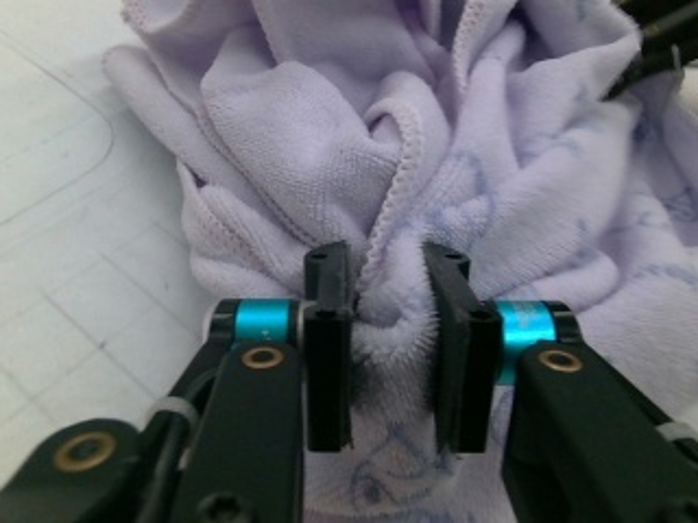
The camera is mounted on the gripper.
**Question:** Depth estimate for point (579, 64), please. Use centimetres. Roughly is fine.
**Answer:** Roughly 16cm from the viewpoint.

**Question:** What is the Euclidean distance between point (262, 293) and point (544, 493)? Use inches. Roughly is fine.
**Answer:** 3in

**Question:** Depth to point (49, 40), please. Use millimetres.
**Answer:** Approximately 207mm.

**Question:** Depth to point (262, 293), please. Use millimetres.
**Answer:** It's roughly 115mm from the lens.

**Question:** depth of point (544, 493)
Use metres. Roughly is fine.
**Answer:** Approximately 0.07m.

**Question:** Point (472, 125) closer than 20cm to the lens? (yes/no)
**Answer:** yes

